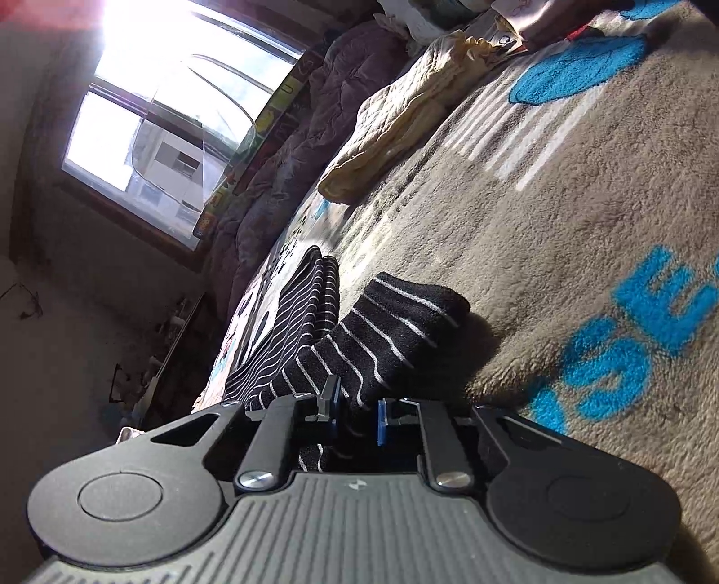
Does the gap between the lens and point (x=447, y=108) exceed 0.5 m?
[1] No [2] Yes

1

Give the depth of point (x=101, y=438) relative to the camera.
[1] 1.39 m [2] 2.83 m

1

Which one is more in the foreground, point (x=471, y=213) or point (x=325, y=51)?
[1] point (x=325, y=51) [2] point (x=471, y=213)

2

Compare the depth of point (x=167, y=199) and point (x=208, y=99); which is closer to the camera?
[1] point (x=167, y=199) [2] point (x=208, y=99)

2

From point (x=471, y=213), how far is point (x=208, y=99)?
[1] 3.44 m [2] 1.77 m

2

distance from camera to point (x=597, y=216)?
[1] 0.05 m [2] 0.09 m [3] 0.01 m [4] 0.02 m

2

